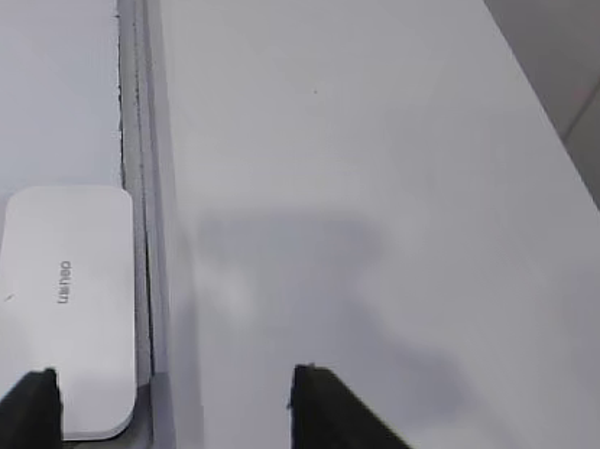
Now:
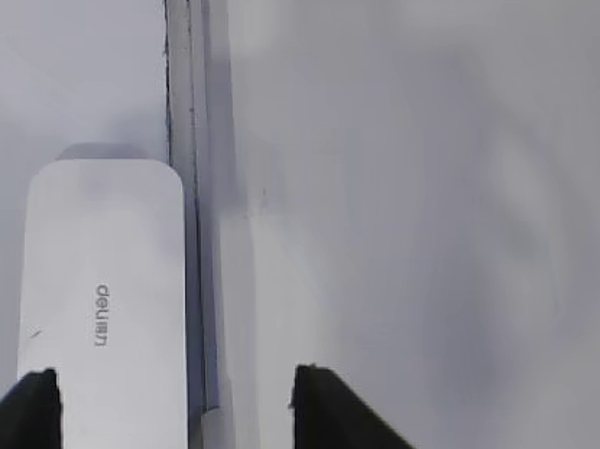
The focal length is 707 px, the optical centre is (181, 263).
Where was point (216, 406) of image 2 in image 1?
[164, 371]
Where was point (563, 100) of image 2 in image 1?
[434, 163]
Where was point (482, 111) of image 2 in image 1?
[372, 170]
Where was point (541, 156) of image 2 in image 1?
[422, 199]
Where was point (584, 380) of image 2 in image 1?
[480, 359]
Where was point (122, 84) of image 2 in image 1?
[84, 150]
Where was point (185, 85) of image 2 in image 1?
[136, 151]
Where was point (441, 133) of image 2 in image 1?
[342, 185]
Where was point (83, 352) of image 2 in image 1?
[47, 311]
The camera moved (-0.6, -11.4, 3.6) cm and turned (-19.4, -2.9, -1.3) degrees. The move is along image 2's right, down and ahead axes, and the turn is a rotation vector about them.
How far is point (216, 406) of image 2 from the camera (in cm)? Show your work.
Same point in image 1: (164, 371)
Lens distortion: small
Corrected for the turn = (164, 371) rotated by (19.4, 2.9, 1.3) degrees = (200, 129)
Parallax in y = 129 - 406 = -277 px
Pixels from centre = 129 - 263 = -134 px
Depth = (focal length * move down - pixels from centre * move ahead) / parallax = (707 * (-11.4) - (-134) * 3.6) / (-277) = (-8059.8 - (-482.4)) / (-277) = -7577.4 / (-277) = 27.4 cm
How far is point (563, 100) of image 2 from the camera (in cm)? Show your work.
Same point in image 1: (434, 163)
Lens distortion: small
Corrected for the turn = (434, 163) rotated by (19.4, 2.9, 1.3) degrees = (513, -102)
Parallax in y = -102 - 100 = -202 px
Pixels from centre = -102 - 263 = -365 px
Depth = (focal length * move down - pixels from centre * move ahead) / parallax = (707 * (-11.4) - (-365) * 3.6) / (-202) = (-8059.8 - (-1314)) / (-202) = -6745.8 / (-202) = 33.4 cm
